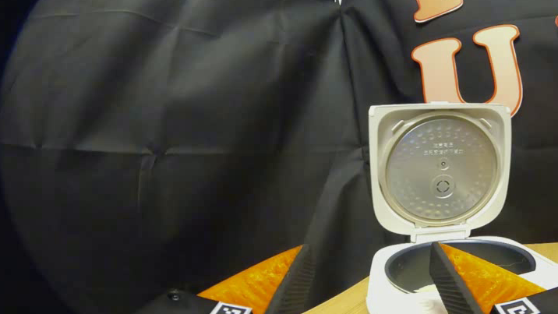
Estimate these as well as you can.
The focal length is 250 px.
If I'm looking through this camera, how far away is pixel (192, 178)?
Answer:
About 602 millimeters.
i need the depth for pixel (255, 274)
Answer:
I'd say 118 millimeters.
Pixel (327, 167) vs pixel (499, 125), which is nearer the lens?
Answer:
Pixel (499, 125) is closest.
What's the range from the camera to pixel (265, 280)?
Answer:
I'd estimate 111 millimeters.
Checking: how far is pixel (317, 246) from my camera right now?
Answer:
Maybe 722 millimeters.
